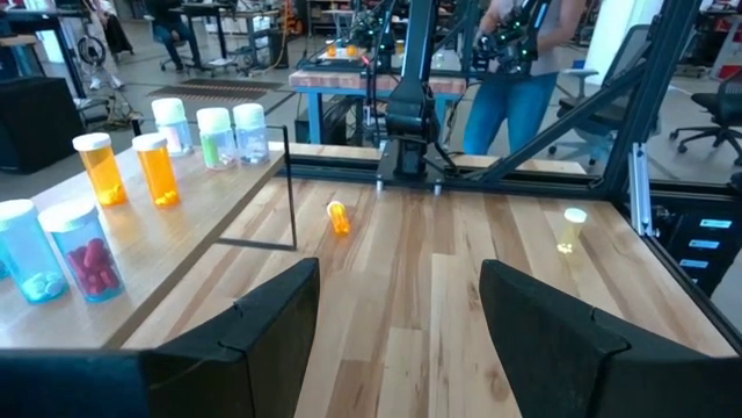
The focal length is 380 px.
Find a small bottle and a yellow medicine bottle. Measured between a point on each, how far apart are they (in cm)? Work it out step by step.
Small bottle: at (248, 112), depth ≈ 42.0 cm
Yellow medicine bottle: at (91, 144), depth ≈ 32.0 cm
Difference in the image plane ≈ 11.7 cm
Depth difference = 42.0 - 32.0 = 10.0 cm
Distance = √(difference in the image plane² + depth difference²) = √(11.7² + 10.0²) = 15.4 cm
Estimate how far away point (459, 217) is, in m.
0.623
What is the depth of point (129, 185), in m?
0.382
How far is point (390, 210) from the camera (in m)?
0.643
